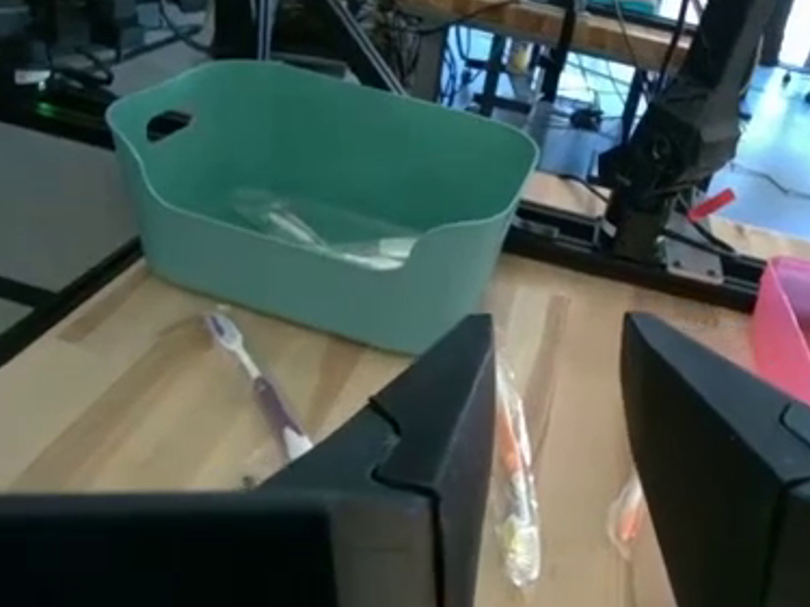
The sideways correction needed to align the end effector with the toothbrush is 0.147 m left.
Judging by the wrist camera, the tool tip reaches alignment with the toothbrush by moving down.
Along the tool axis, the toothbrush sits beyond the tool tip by 0.249 m.
